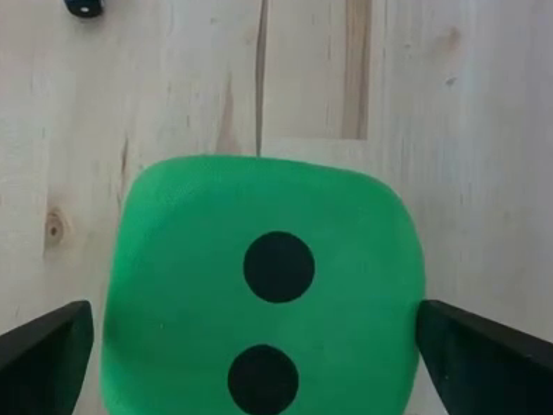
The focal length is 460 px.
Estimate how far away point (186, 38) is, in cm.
19.0
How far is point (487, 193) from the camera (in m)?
0.18
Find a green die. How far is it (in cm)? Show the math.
Location: (265, 291)
Opposite edges: (109, 298), (413, 337)
Apparent size = √((413 - 109)² + (337 - 298)²) = 306 px
Physical size ≈ 7.3 cm
Distance from the camera = focal length × physical size / apparent size = 460 × 7.3 / 306 = 11.0 cm
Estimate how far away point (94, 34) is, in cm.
19.1
